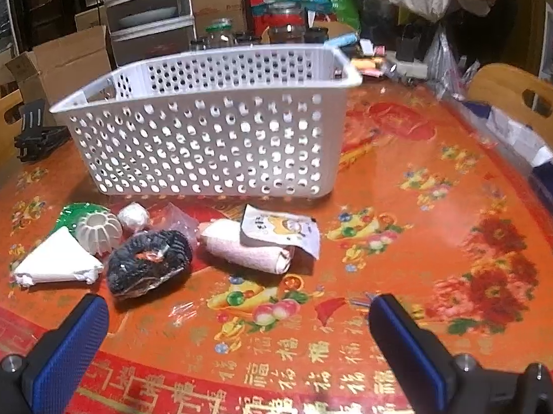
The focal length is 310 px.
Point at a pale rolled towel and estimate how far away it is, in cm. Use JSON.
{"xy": [248, 253], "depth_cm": 22.3}
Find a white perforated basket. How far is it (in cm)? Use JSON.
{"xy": [208, 133], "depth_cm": 25.0}
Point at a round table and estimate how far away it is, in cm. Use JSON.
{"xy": [468, 213], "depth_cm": 25.6}
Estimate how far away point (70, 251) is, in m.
0.241
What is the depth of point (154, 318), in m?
0.214
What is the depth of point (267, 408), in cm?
15.3
